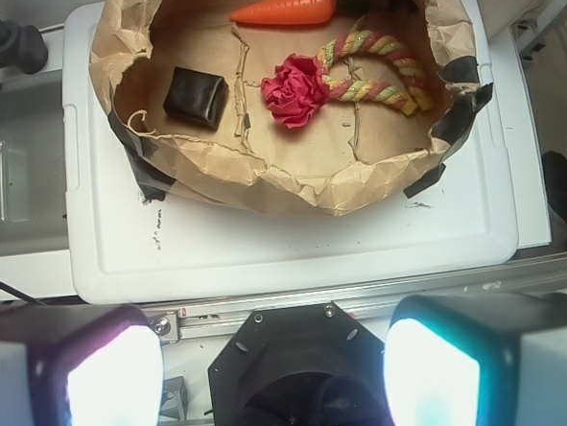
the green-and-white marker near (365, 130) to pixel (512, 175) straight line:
not visible
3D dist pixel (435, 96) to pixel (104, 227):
315mm
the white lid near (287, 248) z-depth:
282mm
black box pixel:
(198, 98)
